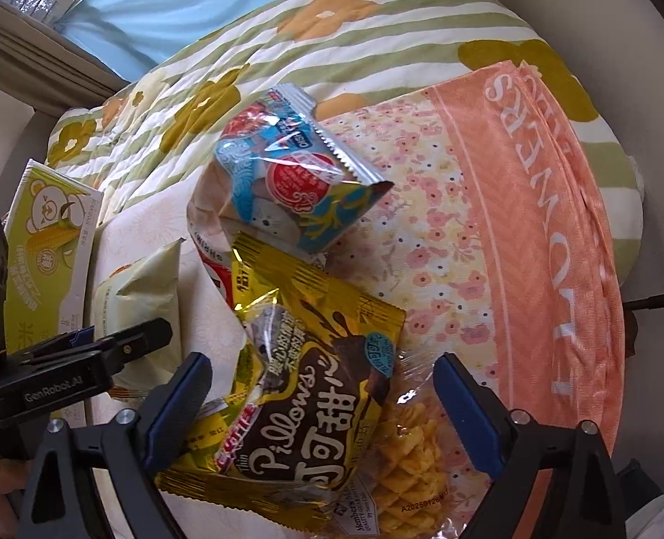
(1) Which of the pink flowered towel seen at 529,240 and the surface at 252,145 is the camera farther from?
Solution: the pink flowered towel seen at 529,240
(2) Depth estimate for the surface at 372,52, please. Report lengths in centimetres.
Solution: around 44.8 cm
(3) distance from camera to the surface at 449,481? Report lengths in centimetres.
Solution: around 10.8 cm
